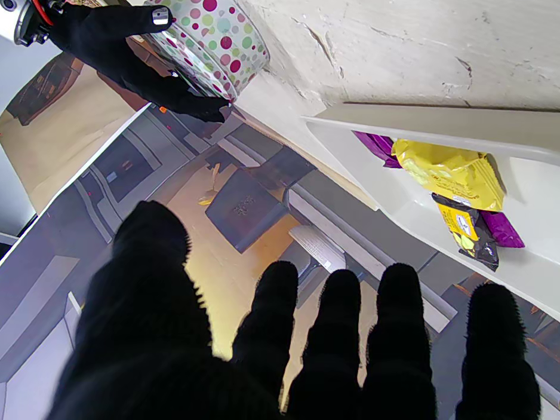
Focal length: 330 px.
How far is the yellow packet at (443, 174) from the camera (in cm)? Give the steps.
Real size ≈ 7.1 cm
Edge pixels: (402, 167), (499, 184)
Size in pixels = √((499 − 402)² + (184 − 167)²) = 98 px
Distance = focal length × real size ÷ size in pixels = 330 × 7.1 ÷ 98 = 23.9 cm
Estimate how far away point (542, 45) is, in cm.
13.5
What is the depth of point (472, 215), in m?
0.286
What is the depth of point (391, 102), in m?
0.269
